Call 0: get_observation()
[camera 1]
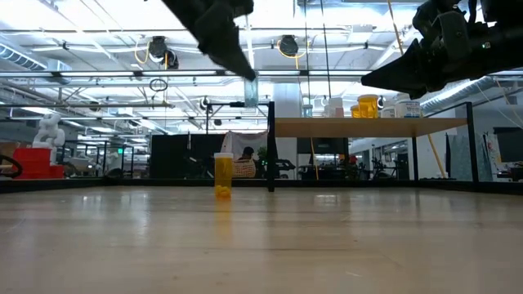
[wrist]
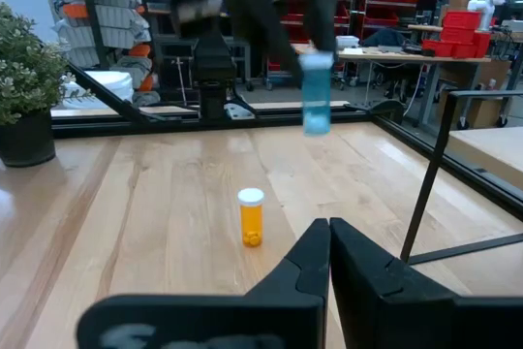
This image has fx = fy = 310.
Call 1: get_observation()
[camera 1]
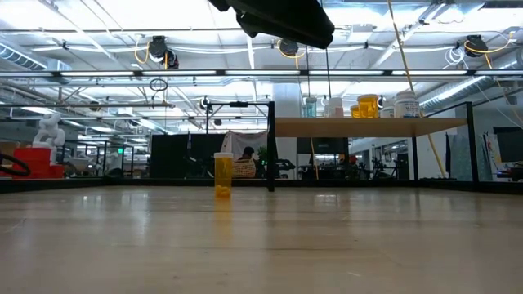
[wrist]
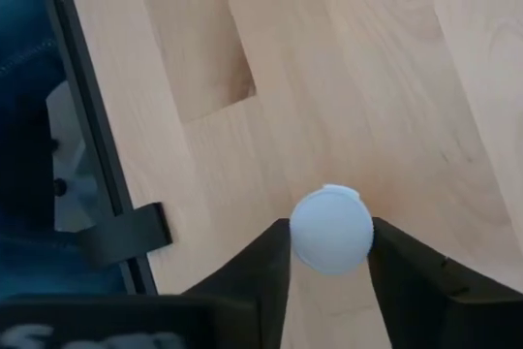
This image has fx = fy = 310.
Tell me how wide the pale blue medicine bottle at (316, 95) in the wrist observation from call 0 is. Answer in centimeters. 2.2
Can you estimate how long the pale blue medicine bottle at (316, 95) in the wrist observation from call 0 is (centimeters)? 6.5
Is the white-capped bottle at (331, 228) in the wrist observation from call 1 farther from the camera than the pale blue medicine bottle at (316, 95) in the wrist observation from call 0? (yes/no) No.
